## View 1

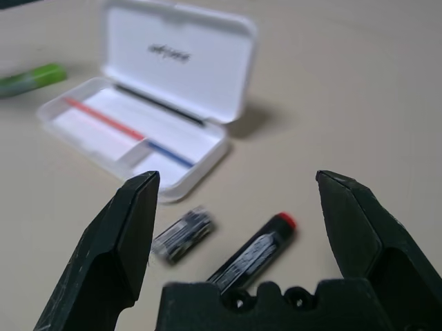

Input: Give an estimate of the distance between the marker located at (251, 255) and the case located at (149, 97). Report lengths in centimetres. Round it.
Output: 20 centimeters.
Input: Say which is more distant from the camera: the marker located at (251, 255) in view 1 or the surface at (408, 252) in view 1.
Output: The marker located at (251, 255) in view 1.
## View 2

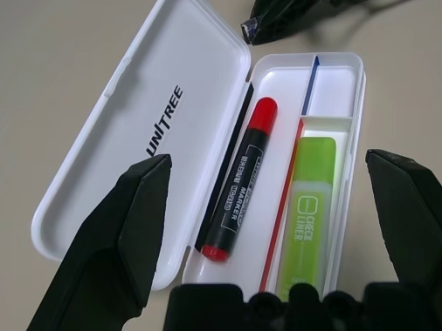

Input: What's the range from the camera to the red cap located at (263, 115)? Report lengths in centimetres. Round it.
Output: 25 centimeters.
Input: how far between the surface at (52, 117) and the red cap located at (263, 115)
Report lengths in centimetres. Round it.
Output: 23 centimeters.
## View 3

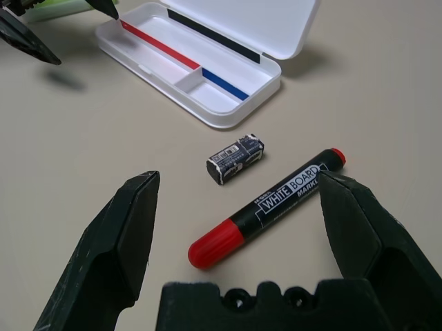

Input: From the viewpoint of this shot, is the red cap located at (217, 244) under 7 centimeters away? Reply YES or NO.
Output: NO.
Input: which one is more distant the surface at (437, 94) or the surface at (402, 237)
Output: The surface at (437, 94).
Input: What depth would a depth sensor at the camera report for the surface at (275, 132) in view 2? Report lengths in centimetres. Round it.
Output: 25 centimeters.
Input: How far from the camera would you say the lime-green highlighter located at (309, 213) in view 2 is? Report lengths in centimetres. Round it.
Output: 20 centimeters.
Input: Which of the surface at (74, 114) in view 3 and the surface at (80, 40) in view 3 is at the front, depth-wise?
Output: The surface at (74, 114) in view 3.
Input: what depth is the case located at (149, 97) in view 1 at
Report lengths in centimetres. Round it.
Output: 29 centimeters.
